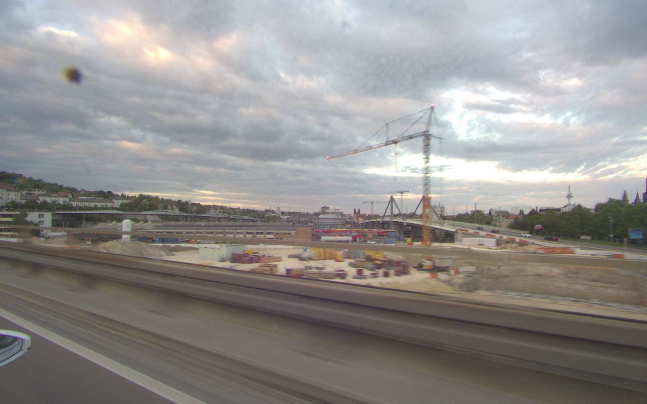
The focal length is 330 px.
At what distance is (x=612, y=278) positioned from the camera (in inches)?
2549

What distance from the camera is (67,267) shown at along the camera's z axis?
590 cm

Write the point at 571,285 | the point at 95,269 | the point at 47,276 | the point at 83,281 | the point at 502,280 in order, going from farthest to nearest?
the point at 502,280
the point at 571,285
the point at 47,276
the point at 83,281
the point at 95,269

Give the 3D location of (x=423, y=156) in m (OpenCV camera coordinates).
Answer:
(22.53, -11.24, 74.94)

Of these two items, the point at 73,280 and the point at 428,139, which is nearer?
the point at 73,280

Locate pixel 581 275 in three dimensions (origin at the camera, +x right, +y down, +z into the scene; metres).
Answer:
(52.42, 13.12, 67.37)

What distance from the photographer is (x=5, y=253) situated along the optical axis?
773 centimetres

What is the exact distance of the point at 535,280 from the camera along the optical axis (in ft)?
228

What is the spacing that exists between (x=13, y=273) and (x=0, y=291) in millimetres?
1209

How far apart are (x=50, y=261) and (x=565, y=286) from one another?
81777mm

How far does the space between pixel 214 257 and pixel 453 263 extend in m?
57.3

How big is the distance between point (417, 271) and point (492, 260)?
26.2 meters

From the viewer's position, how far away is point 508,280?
7220 centimetres

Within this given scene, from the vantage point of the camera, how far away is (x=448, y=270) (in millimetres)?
77847

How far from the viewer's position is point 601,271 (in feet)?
217

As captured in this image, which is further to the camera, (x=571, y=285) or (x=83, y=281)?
(x=571, y=285)

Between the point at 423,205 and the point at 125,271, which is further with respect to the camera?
the point at 423,205

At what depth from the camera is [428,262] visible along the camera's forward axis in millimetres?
71846

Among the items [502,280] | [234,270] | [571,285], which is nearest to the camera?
[234,270]

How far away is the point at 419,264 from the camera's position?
7734 cm

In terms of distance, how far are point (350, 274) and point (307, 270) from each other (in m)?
7.84

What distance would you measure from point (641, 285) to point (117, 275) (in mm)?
83458

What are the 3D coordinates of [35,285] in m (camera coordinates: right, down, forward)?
(-5.07, 1.32, 5.81)
